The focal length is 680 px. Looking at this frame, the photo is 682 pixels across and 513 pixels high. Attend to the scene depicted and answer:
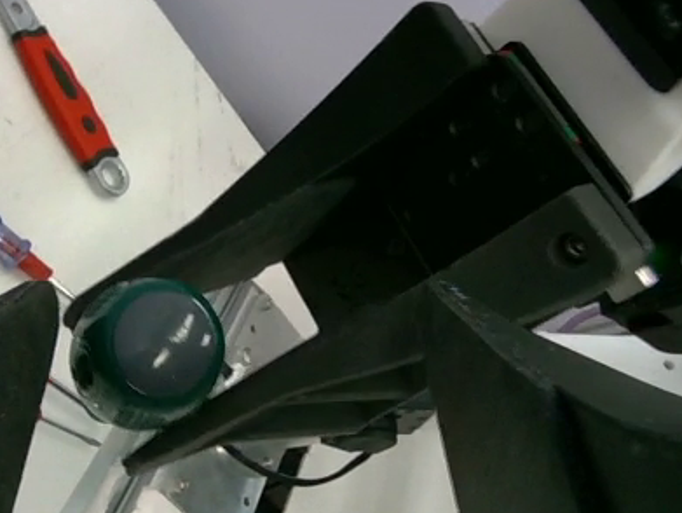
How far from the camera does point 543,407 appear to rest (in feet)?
0.296

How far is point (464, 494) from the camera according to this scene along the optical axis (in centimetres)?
12.6

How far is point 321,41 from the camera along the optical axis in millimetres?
635

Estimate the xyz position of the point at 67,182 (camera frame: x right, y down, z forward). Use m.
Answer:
(-0.189, -0.051, 0.451)

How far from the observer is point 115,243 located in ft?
1.552

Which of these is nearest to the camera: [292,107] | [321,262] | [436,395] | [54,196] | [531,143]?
[436,395]

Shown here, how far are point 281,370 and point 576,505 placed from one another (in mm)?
101

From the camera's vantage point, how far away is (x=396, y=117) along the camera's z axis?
170 millimetres

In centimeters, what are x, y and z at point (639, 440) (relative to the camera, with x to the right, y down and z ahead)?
(2.8, 1.7, 6.9)

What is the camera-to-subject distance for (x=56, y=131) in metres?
0.456

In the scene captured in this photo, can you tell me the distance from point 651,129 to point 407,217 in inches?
2.48

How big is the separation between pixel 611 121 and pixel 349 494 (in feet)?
1.663

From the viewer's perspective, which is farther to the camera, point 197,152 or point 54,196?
point 197,152

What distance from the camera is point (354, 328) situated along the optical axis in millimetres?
170

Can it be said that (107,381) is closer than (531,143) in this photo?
Yes

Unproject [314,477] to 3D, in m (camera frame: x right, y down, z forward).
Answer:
(-0.023, 0.184, 0.580)

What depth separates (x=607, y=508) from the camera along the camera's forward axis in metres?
0.075

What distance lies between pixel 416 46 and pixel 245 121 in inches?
21.69

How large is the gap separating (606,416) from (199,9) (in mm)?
636

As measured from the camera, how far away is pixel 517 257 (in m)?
0.160

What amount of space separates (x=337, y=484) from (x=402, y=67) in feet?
1.625

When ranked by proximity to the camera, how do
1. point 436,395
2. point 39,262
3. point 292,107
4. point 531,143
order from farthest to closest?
point 292,107, point 39,262, point 531,143, point 436,395

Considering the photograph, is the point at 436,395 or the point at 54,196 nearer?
the point at 436,395
